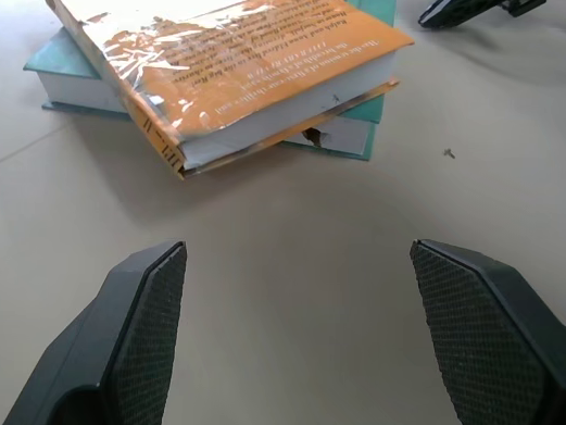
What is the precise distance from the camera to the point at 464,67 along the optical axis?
0.341 metres

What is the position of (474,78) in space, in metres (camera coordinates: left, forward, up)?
(-0.144, 0.333, 0.101)

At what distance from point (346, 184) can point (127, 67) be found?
0.145 m

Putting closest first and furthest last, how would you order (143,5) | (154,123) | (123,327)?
(123,327), (154,123), (143,5)

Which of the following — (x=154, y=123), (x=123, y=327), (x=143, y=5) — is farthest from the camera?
(x=143, y=5)

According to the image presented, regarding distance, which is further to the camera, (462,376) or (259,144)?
(259,144)

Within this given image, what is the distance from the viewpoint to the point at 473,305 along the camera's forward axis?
0.077 meters

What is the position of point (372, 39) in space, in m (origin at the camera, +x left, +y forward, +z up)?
(-0.054, 0.267, 0.106)

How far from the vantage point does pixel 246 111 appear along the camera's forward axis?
22.2 cm

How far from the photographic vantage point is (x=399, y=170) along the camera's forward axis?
0.896 ft

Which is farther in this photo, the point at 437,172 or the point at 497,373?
the point at 437,172

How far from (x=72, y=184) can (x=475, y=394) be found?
0.250 meters

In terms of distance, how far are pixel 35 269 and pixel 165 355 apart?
178mm

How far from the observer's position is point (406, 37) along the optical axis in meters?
0.269

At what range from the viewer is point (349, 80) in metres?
0.258

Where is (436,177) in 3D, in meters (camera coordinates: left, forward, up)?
(-0.094, 0.270, 0.021)

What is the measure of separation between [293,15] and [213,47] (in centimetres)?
6.3

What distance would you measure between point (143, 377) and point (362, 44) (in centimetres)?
24.6

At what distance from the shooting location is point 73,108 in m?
0.300

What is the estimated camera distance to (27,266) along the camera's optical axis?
0.221m

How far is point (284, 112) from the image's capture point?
243 mm

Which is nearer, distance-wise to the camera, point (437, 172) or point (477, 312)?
point (477, 312)

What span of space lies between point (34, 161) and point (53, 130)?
0.095ft
